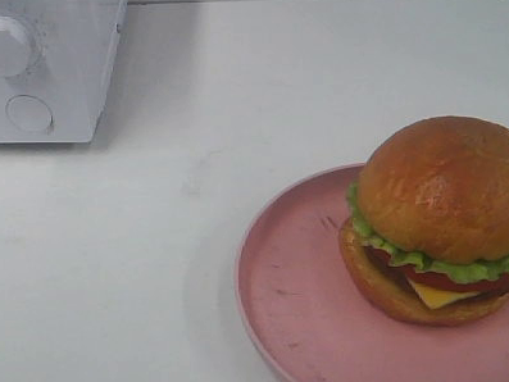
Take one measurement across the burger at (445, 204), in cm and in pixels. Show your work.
Physical size ≈ 12.1 cm
Edge pixels: (445, 117), (445, 324)
Apparent size = 324 - 117 = 207 px
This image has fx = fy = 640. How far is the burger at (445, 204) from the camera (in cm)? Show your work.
Depth = focal length × physical size / apparent size = 640 × 12.1 / 207 = 37.4 cm
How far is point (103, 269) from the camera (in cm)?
44.7
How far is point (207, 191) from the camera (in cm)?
49.1
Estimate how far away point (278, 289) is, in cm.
42.3
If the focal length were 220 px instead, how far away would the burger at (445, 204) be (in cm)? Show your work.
Depth = focal length × physical size / apparent size = 220 × 12.1 / 207 = 12.9 cm
